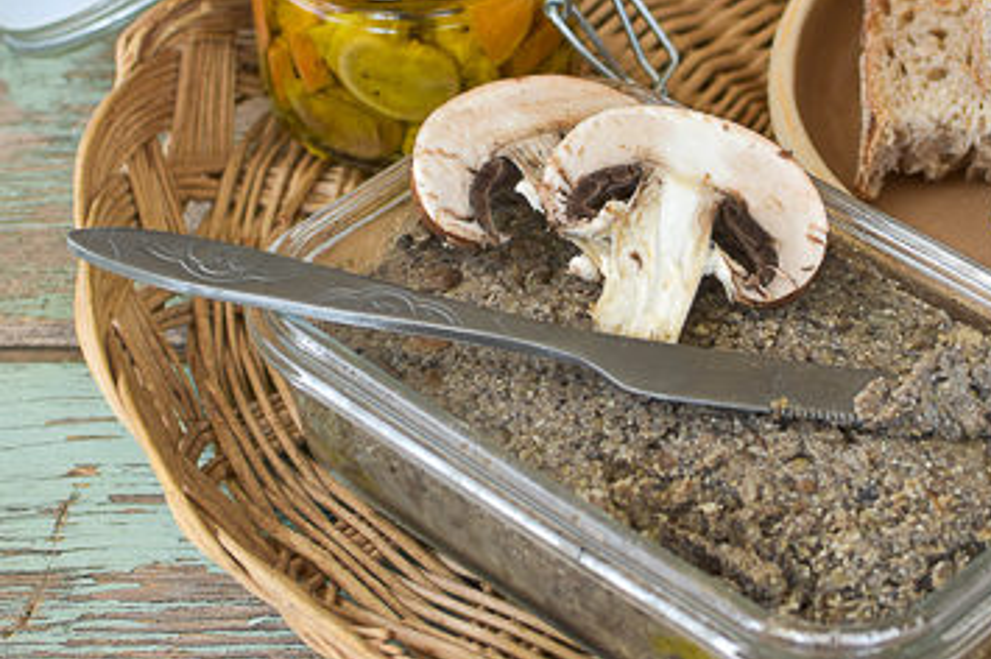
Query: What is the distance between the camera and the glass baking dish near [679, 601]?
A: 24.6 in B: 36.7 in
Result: A
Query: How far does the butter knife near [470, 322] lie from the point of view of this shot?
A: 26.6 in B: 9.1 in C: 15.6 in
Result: A
